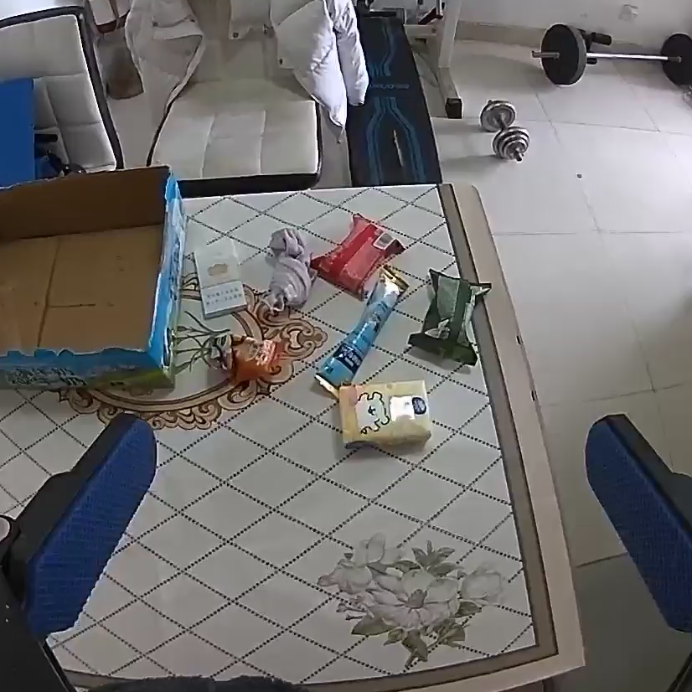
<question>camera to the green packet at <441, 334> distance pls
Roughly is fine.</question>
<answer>~0.60m.</answer>
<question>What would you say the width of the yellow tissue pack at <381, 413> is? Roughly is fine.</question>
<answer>~0.09m.</answer>
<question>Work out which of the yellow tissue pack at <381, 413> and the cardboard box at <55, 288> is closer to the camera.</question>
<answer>The yellow tissue pack.</answer>
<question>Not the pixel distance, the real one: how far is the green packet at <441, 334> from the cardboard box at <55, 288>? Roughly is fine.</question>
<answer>~0.53m.</answer>
